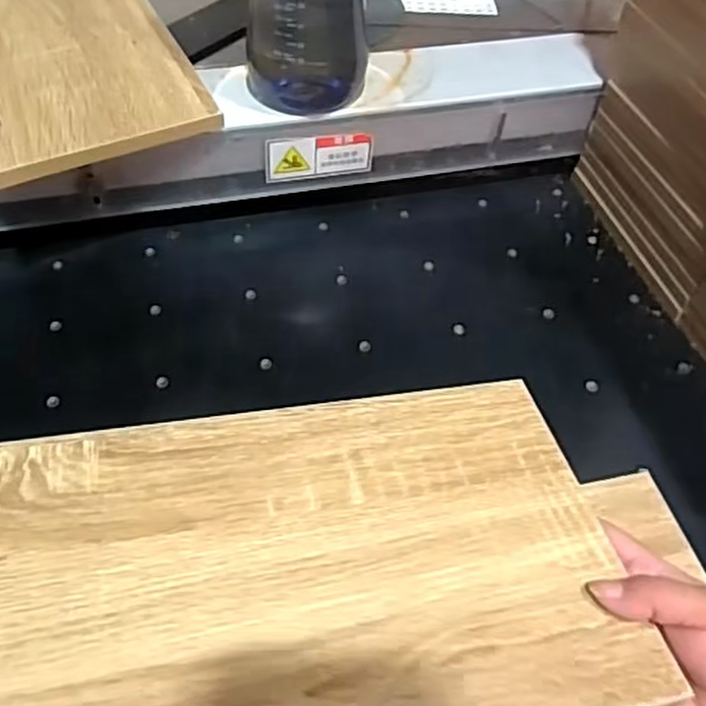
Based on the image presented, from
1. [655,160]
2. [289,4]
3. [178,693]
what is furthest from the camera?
[655,160]

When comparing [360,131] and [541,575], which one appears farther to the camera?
[360,131]

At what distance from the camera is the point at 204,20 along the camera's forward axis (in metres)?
0.681

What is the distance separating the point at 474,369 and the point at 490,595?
217mm

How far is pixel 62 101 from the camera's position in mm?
560

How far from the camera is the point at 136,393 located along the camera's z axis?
56.2 centimetres

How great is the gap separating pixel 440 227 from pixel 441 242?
0.019 m

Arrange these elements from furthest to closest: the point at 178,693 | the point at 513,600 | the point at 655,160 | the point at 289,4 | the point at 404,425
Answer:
the point at 655,160, the point at 289,4, the point at 404,425, the point at 513,600, the point at 178,693

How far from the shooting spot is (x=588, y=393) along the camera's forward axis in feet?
1.924

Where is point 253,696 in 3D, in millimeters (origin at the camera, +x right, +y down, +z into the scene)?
(-48, 155, 362)

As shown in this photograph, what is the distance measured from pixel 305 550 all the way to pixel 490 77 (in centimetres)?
47.3

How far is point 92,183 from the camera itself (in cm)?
59.8

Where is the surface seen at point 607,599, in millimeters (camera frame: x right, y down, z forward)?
(133, 125, 415)

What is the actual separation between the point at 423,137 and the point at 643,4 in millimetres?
212

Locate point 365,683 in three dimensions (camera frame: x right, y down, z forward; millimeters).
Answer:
(4, 153, 375)

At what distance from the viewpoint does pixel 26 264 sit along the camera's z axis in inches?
25.11

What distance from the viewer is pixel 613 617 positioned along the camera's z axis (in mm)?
417

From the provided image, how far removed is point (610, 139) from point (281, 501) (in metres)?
0.467

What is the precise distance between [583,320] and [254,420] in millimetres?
321

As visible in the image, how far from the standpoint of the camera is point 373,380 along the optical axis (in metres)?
0.586

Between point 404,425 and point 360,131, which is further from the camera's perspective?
point 360,131

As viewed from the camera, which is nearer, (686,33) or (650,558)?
(650,558)

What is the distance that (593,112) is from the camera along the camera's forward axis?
0.673 meters
